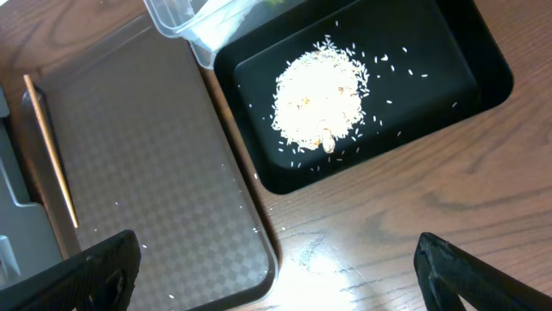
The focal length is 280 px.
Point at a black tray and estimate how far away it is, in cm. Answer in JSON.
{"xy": [437, 27], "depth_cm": 31.0}
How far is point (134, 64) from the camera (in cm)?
39.7
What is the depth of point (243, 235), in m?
0.363
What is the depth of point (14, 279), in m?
0.368
